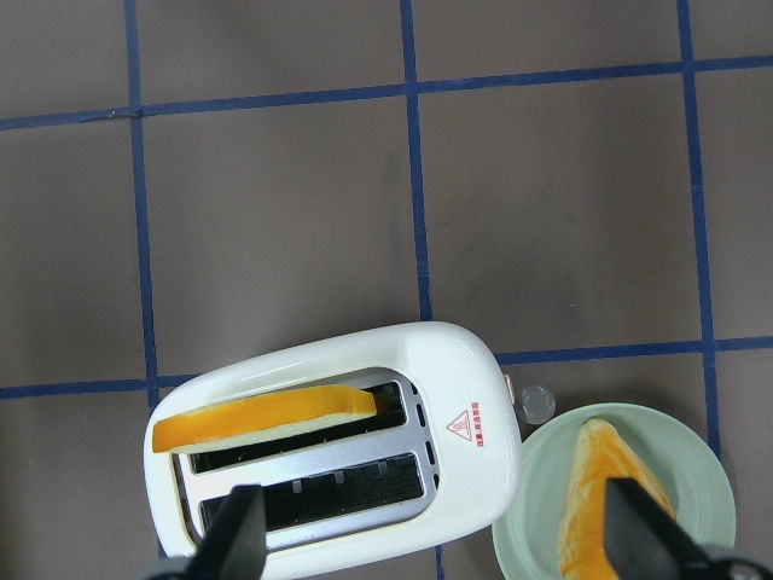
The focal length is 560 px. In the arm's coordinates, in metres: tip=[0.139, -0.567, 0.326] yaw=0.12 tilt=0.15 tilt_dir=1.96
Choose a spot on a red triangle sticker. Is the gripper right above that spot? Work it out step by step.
Red triangle sticker: pixel (460, 425)
Going straight down, the gripper lands at: (422, 405)
Error right in the picture ≈ 0.022 m
Error up in the picture ≈ -0.011 m
Picture right, in the arm's axes = (cos(yaw), sin(yaw)) = (cos(0.12), sin(0.12)) = (0.993, 0.120)
Picture up, in the arm's axes = (-sin(yaw), cos(yaw)) = (-0.120, 0.993)
Move = error right × picture right + error up × picture up = 0.022 × (0.993, 0.120) + (-0.011) × (-0.120, 0.993) = (0.023, -0.008) m
New position = tip + move = (0.139, -0.567) + (0.023, -0.008) = (0.162, -0.575) m
Length of the move = √(0.023² + (-0.008)²) = 0.024 m
Lined up (within 0.02 m)? 0.024 ≥ 0.02, so no
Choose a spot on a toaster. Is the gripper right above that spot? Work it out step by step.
Toaster: pixel (412, 477)
Going straight down, the gripper lands at: (422, 405)
Error right in the picture ≈ -0.006 m
Error up in the picture ≈ -0.046 m
Picture right, in the arm's axes = (cos(yaw), sin(yaw)) = (cos(0.12), sin(0.12)) = (0.993, 0.120)
Picture up, in the arm's axes = (-sin(yaw), cos(yaw)) = (-0.120, 0.993)
Move = error right × picture right + error up × picture up = -0.006 × (0.993, 0.120) + (-0.046) × (-0.120, 0.993) = (0.000, -0.046) m
New position = tip + move = (0.139, -0.567) + (0.000, -0.046) = (0.139, -0.613) m
Length of the move = √(0.000² + (-0.046)²) = 0.046 m
Lined up (within 0.02 m)? 0.046 ≥ 0.02, so no
